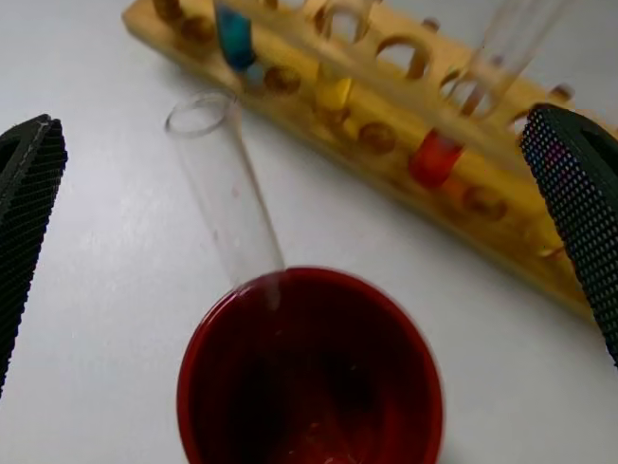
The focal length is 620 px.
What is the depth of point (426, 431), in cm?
18.5
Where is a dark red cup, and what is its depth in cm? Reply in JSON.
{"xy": [336, 428], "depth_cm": 23.3}
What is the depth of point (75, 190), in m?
0.32
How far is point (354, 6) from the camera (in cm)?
23.2
